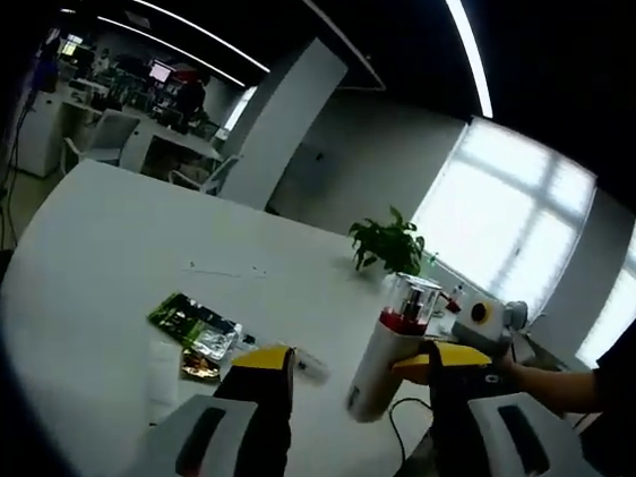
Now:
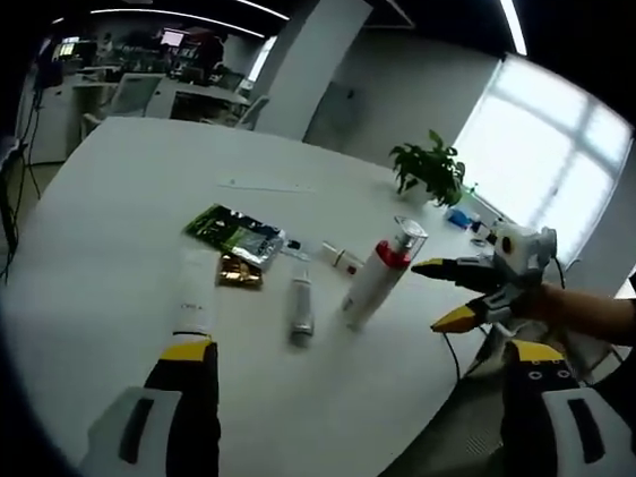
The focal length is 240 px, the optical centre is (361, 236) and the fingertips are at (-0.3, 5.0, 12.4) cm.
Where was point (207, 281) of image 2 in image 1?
[171, 377]
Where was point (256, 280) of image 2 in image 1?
[214, 376]
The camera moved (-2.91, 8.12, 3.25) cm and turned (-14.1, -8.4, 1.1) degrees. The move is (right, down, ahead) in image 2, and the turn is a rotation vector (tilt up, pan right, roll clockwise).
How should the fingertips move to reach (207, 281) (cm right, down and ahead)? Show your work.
Same point in image 1: (171, 377)
Lens distortion: too large to triangulate
Depth by eye: about 25.5 cm
Right of the camera: about -19.5 cm
Down from the camera: about 5.8 cm
From the fingertips = (right, down, depth) - fingertips = (-19.5, 5.8, 25.5) - (-0.3, 5.0, 12.4) = (-19.2, 0.8, 13.1) cm
Would closing now pinch that exact spot? no
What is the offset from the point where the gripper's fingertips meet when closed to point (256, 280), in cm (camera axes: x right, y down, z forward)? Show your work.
Same point in image 1: (214, 376)
Lens distortion: too large to triangulate
Depth by eye: about 30.5 cm
Right of the camera: about -14.5 cm
Down from the camera: about 6.1 cm
From the fingertips = (right, down, depth) - fingertips = (-14.5, 6.1, 30.5) - (-0.3, 5.0, 12.4) = (-14.2, 1.1, 18.1) cm
Would closing now pinch that exact spot? no
